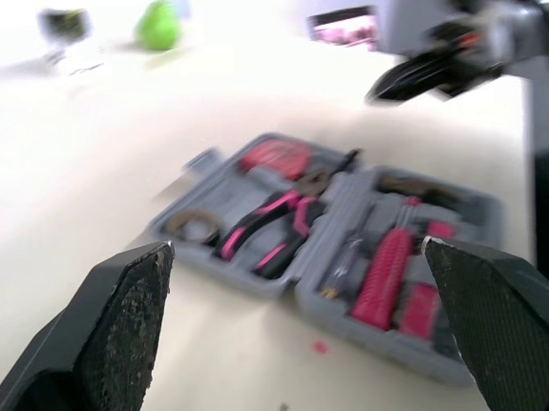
which is nearer, point <368, 27> or the tool case at <327, 247>
tool case at <327, 247>

which is nearer, point <522, 260> or point <378, 269>
point <522, 260>

which is nearer, point <221, 278> or point <306, 195>
point <221, 278>

which is nearer, point <185, 200> or point <107, 311>
point <107, 311>

Say how far the tool case at <327, 247> is from point <368, 27>. Report lengths in millimeters. Just the number.
791

